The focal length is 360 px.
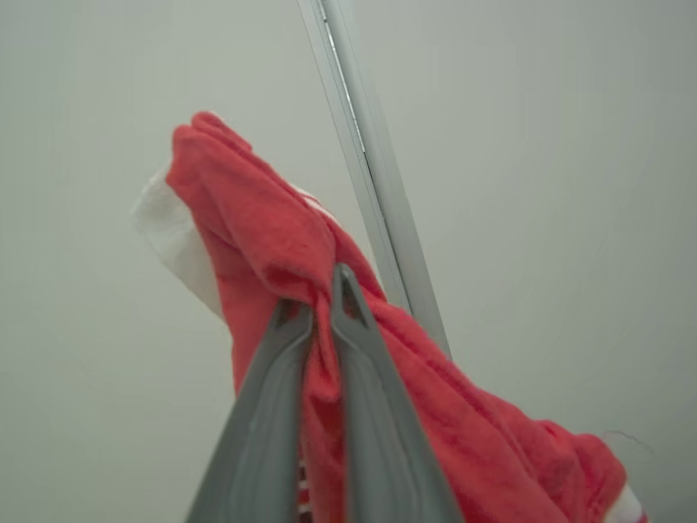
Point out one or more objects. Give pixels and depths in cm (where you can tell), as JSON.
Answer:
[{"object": "red garment", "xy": [271, 232]}, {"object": "pale wall", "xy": [10, 218], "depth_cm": 38.1}]

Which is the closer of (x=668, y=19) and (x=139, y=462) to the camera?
(x=139, y=462)

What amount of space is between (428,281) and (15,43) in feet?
2.028

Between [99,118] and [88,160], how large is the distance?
0.056 metres

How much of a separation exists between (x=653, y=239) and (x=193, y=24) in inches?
30.94

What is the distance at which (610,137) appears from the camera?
58.8 centimetres

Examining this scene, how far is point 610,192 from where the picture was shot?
1.916 feet

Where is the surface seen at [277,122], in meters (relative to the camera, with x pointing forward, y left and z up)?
(0.471, 0.097, 0.188)

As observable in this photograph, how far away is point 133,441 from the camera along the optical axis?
1.337ft

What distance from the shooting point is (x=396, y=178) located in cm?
51.0

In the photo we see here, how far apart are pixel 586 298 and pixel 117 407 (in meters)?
0.673

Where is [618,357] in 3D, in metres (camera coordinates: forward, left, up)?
(0.582, -0.429, -0.154)

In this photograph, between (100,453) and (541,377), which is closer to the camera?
(100,453)

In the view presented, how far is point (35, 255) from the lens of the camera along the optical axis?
38.6 centimetres

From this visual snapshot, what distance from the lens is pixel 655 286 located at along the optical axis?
1.975 feet

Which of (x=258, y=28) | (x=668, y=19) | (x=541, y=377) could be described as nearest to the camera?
(x=258, y=28)

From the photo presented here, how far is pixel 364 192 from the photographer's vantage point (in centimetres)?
50.0

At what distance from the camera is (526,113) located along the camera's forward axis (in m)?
0.552
